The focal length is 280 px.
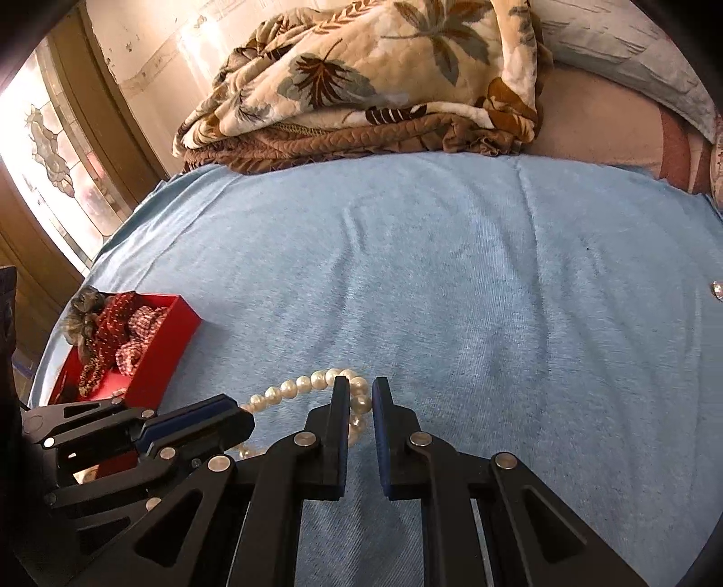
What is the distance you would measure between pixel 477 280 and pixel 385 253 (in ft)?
0.254

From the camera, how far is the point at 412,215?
0.244 metres

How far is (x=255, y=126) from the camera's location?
1.222 ft

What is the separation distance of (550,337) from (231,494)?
17.7 centimetres

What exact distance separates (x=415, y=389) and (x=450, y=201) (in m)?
0.187

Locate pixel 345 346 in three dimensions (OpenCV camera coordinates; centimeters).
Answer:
(-0.7, 2.2, 17.9)

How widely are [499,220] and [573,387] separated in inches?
6.08

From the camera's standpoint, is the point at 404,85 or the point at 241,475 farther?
the point at 404,85

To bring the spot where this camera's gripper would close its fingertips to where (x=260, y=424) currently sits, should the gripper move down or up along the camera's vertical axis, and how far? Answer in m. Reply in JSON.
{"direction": "down", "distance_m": 0.035}

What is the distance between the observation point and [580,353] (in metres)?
0.127

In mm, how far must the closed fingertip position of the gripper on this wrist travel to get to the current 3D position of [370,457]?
41

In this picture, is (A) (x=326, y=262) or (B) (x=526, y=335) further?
(A) (x=326, y=262)

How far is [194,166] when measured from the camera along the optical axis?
0.561 metres

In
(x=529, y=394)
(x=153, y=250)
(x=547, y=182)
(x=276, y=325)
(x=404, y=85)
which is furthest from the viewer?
(x=153, y=250)

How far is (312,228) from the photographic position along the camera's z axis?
0.272 meters

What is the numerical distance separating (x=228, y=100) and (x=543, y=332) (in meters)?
0.581

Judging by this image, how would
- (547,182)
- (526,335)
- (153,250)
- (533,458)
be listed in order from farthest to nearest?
(153,250) → (547,182) → (526,335) → (533,458)

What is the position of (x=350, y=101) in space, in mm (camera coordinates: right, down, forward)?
(-8, -286, 298)

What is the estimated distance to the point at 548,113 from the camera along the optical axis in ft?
0.789

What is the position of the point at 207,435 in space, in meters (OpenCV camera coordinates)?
(-0.064, 0.053, 0.098)

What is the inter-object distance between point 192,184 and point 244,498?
0.626 metres

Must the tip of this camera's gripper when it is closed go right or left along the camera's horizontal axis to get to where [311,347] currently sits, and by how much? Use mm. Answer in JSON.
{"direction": "left", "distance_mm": 32}

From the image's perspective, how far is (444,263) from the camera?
0.199 metres

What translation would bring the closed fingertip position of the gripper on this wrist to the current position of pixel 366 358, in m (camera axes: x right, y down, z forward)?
(0.005, -0.008, 0.041)

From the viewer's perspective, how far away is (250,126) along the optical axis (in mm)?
374

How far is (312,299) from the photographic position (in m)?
0.211

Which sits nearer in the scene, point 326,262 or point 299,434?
point 299,434
